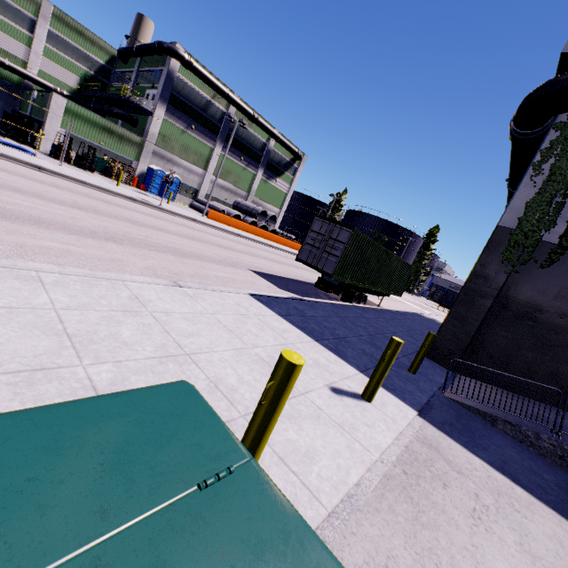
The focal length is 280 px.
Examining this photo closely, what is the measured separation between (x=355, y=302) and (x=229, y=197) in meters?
31.1

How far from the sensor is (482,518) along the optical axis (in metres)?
3.31

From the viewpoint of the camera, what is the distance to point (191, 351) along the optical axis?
4074 millimetres

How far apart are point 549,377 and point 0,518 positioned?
38.5 feet

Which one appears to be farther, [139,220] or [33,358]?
[139,220]

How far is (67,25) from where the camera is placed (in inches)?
1335

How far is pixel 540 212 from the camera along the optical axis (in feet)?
27.6

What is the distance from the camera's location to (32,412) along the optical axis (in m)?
1.12

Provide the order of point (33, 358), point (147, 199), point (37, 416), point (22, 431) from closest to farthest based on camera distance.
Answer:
point (22, 431) → point (37, 416) → point (33, 358) → point (147, 199)

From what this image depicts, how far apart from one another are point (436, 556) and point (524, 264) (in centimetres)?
890

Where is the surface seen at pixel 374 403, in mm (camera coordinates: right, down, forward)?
(1552, 2057, 4895)

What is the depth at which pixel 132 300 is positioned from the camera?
15.8ft

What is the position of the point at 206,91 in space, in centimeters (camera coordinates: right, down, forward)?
(-900, -2226, 3291)

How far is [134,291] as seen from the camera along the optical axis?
5.19 metres

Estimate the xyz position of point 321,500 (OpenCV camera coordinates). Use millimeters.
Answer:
(344, 1974, 2594)

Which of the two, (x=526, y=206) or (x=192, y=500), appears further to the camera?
(x=526, y=206)

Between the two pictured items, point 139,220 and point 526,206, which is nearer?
point 526,206

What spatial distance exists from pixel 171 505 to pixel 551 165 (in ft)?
39.6

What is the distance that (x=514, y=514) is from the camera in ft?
11.9

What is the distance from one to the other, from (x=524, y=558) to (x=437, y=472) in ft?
3.32

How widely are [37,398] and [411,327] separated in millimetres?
15760

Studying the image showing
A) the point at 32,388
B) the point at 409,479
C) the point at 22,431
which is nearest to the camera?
the point at 22,431

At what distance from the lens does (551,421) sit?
22.6 ft
